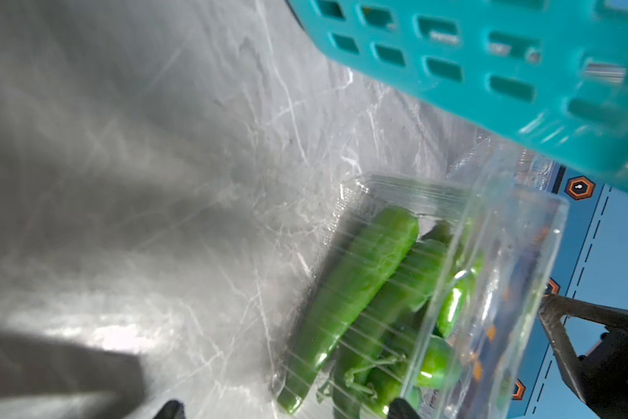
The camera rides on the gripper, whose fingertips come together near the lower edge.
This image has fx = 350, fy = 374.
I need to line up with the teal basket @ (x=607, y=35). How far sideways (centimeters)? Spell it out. right by five centimetres
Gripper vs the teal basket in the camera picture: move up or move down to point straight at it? up
